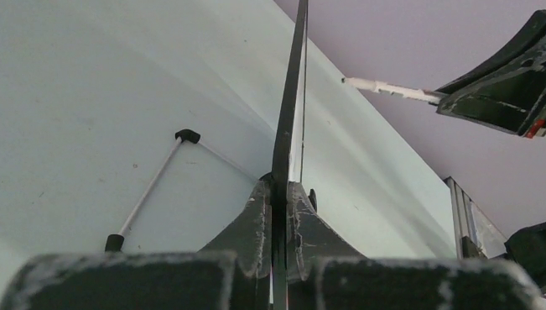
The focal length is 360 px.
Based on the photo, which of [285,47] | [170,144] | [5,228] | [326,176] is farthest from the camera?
[285,47]

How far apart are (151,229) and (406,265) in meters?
0.278

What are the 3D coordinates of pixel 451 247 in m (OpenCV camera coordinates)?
(0.324, 0.167, 0.643)

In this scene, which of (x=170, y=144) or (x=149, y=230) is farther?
(x=170, y=144)

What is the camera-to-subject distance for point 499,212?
86.2cm

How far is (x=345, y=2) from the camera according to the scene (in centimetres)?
76.5

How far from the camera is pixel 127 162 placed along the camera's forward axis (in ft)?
1.005

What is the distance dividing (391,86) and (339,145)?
0.272 meters

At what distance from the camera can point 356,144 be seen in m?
0.626

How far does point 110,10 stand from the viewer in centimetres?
40.5

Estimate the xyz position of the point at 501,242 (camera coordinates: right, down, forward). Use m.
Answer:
(0.545, 0.207, 0.838)

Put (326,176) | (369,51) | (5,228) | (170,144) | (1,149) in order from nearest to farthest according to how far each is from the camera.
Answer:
(5,228) → (1,149) → (170,144) → (326,176) → (369,51)

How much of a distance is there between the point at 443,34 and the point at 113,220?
0.718m

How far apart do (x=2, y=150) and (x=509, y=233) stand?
1.012 meters

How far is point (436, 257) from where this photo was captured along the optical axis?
1.895ft

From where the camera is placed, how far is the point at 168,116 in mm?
369

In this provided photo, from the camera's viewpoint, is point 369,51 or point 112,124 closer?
point 112,124

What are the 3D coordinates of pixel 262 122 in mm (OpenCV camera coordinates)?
(-13, -43, 475)

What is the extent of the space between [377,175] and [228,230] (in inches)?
21.88

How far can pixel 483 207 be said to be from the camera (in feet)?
2.849

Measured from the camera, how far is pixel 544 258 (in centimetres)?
52.0

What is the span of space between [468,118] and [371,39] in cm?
50.6
